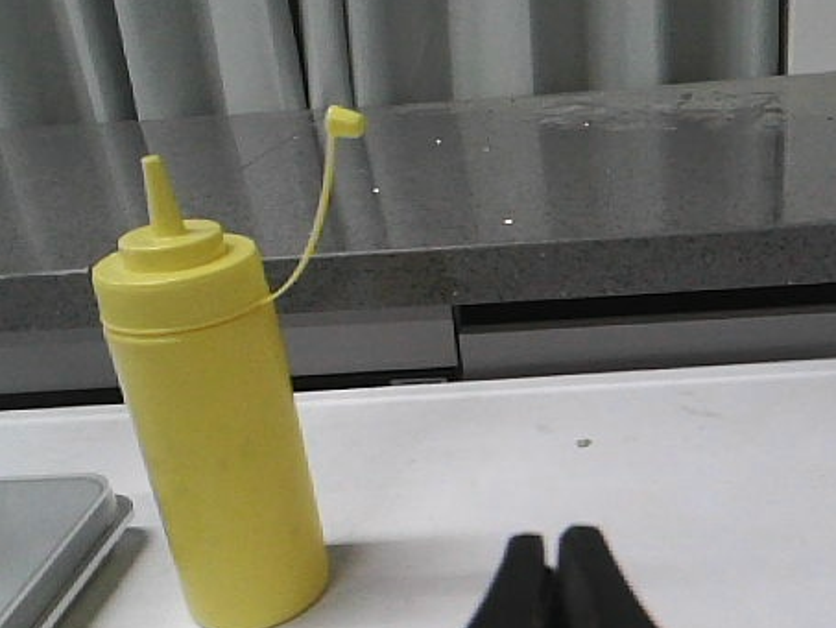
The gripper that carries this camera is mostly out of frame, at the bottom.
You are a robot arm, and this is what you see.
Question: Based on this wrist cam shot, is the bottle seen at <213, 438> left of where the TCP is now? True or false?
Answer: true

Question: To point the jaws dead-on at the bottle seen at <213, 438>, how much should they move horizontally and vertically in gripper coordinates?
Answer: left 13.6 cm, then down 8.5 cm

